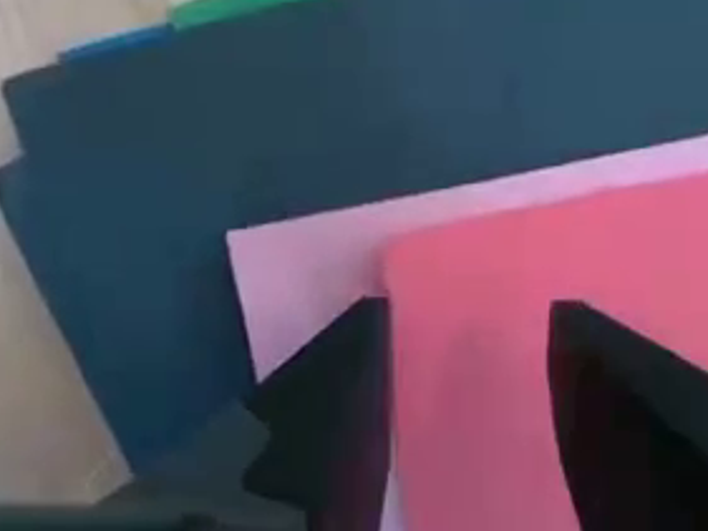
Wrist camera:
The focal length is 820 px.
Query: How far into the scene is point (338, 426), counting from the camera?
1) 10.7 centimetres
2) 7.0 centimetres
Result: 2
Query: How far into the scene is point (648, 237), counting from the camera?
1) 13.5 centimetres
2) 21.4 centimetres
Result: 1
Query: How far into the scene is point (28, 192), counting from the camera?
1) 22.7 centimetres
2) 11.0 centimetres
3) 2.6 centimetres
4) 5.4 centimetres
Result: 2
Query: How far into the scene is point (550, 265), counting from the camera?
1) 27.7 centimetres
2) 6.1 centimetres
3) 13.0 centimetres
4) 2.8 centimetres
Result: 3
Query: How far into the scene is point (515, 51), counting from the camera?
1) 13.4 centimetres
2) 6.7 centimetres
Result: 1
Query: How far into the scene is point (190, 169), counting from the camera?
1) 11.6 centimetres
2) 6.6 centimetres
Result: 1
Query: In this picture, how far from the camera is point (338, 396)?
1) 7.5 centimetres
2) 4.5 centimetres
3) 20.9 centimetres
4) 12.6 centimetres
Result: 1
Query: Measure point (190, 169) to point (550, 265), straight line.
1) 11.8 centimetres
2) 5.8 centimetres
Result: 2
